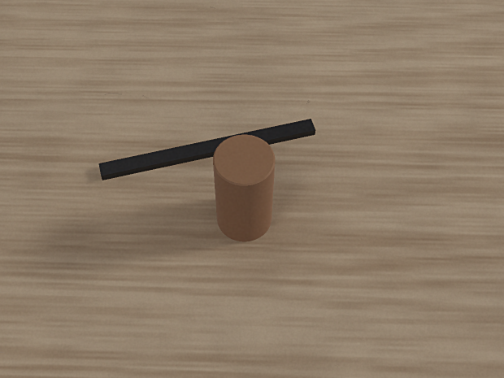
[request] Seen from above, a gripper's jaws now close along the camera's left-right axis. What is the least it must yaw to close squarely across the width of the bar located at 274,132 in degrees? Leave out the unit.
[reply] 74
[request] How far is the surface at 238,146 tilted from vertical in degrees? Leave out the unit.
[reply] 90
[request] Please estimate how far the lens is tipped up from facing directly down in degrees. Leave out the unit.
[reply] 32
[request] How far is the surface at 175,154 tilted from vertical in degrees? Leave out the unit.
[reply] 89
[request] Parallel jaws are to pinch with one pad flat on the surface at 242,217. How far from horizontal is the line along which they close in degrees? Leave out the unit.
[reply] 0
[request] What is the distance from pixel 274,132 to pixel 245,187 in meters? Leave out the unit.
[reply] 0.082
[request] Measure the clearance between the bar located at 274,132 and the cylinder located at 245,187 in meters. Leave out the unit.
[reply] 0.027
